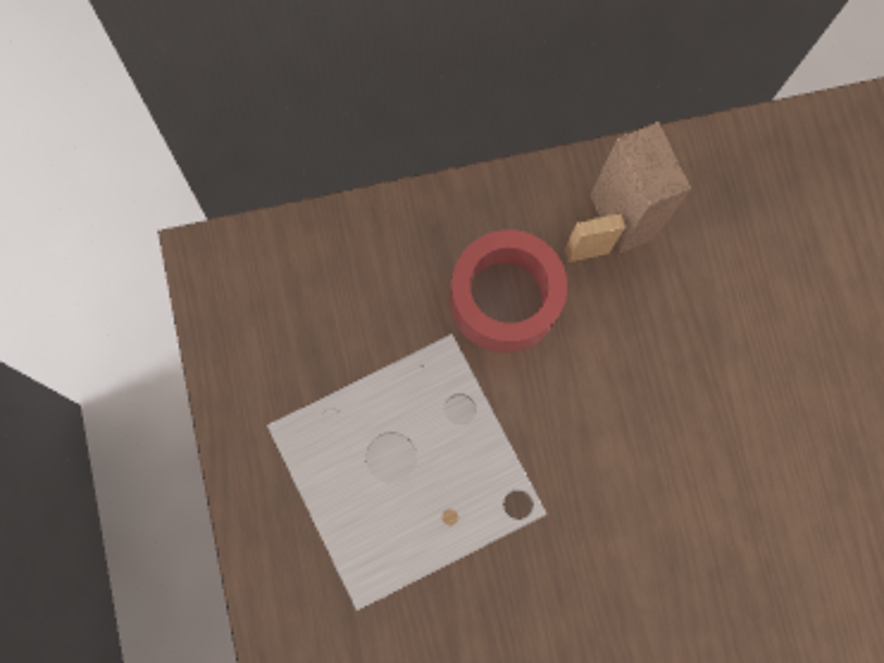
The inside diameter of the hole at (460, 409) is 3.2 centimeters.
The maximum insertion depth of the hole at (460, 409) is 1.2 centimeters.
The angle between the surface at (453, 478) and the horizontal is 0°.
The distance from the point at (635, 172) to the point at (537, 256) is 12.5 centimeters.
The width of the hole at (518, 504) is 2.9 centimeters.
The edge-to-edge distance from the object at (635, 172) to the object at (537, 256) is 6.8 centimeters.
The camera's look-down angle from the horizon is 76°.
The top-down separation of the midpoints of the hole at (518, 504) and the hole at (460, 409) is 10.8 centimeters.
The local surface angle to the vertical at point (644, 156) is 89°.
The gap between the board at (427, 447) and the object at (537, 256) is 1.1 centimeters.
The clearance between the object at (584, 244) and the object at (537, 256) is 2.0 centimeters.
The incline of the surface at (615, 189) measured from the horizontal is 90°.
